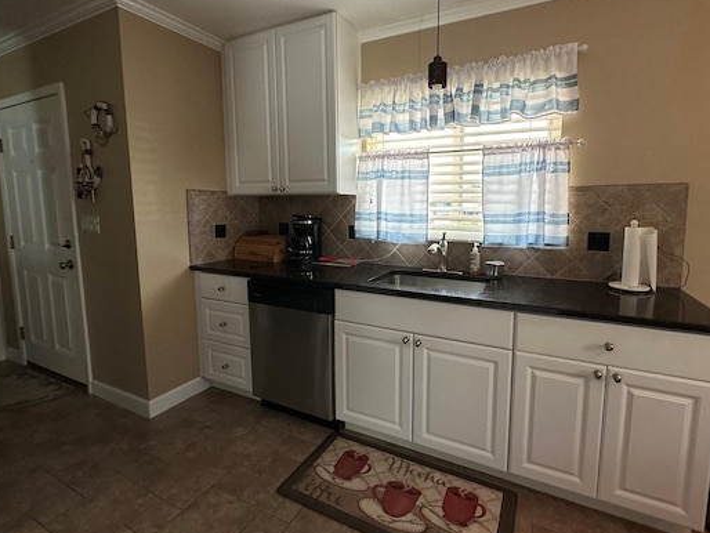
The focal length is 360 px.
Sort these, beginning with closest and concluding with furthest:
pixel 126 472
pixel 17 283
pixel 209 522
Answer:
pixel 209 522 → pixel 126 472 → pixel 17 283

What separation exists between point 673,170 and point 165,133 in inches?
110

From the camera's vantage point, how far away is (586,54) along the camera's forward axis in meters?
1.73

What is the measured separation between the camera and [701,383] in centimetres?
125

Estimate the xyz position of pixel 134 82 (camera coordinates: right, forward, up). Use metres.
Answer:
(-1.24, 2.08, 1.06)

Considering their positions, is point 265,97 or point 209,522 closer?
point 209,522

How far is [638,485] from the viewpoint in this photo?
141 cm

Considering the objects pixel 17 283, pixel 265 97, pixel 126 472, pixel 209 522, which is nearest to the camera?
pixel 209 522

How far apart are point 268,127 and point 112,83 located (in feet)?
2.84

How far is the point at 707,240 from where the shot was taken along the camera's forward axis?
1595 millimetres

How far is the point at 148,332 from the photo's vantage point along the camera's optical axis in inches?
90.6

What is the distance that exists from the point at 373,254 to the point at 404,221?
354 mm

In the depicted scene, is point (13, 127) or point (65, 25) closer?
point (65, 25)

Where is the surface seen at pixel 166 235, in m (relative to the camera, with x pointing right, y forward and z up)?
(-1.17, 2.35, 0.21)

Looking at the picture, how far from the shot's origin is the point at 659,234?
168 centimetres

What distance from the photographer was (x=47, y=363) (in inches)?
116

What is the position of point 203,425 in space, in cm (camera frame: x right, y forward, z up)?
(-88, 227, -93)

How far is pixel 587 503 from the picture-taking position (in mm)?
1575

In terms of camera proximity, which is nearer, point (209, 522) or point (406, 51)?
point (209, 522)

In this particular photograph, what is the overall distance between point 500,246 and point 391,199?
72 cm

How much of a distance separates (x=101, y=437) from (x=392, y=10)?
2963 millimetres

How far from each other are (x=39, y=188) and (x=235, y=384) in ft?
6.33

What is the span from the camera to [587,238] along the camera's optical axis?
72.5 inches
